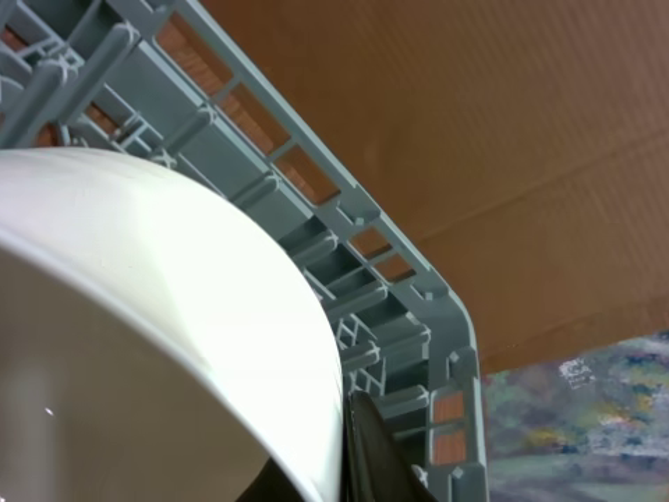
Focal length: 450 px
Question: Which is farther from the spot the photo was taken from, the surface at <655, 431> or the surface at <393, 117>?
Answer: The surface at <655, 431>.

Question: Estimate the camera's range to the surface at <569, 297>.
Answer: 47.6 centimeters.

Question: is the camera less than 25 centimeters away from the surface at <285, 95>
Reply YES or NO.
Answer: NO.

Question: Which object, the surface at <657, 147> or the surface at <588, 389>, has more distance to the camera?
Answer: The surface at <588, 389>.

